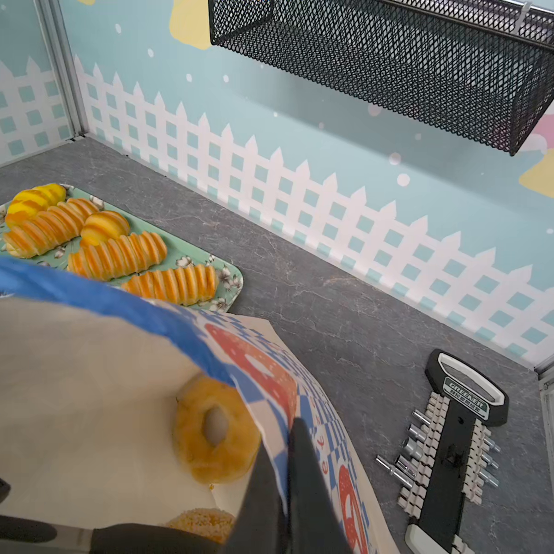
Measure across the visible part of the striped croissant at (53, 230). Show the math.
Physical span ≈ 6.0 cm
Opposite edges: (43, 211), (60, 244)
Span in pixels = √((60 − 43)² + (244 − 211)²) = 37 px
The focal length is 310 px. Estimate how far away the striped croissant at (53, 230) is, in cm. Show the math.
Distance = focal length × physical span ÷ span in pixels = 310 × 6.0 ÷ 37 = 50.3 cm
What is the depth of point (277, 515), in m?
0.062
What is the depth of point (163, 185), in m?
0.712
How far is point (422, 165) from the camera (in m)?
0.508
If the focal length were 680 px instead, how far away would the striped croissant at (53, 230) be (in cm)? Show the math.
Distance = focal length × physical span ÷ span in pixels = 680 × 6.0 ÷ 37 = 110.3 cm
